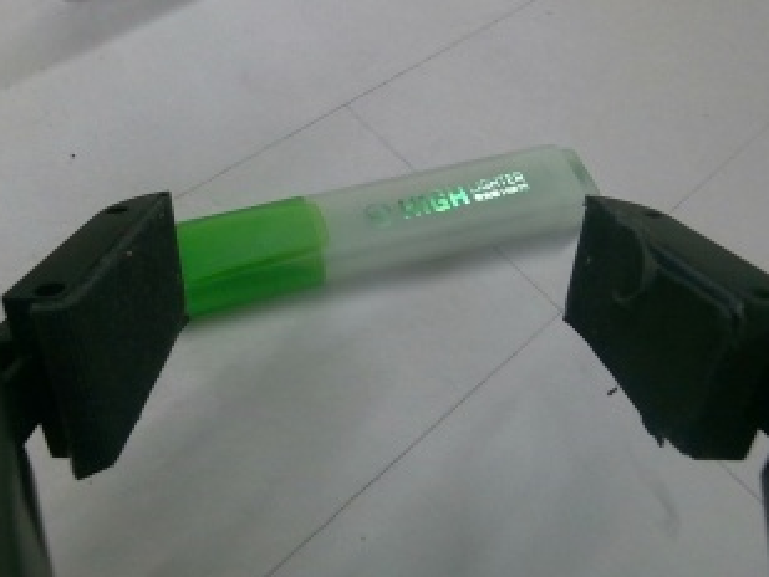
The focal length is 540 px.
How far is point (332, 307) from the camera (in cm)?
14.0
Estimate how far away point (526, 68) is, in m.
0.189
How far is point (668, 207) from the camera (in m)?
0.165
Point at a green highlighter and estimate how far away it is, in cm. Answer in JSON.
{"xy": [262, 252], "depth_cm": 13.2}
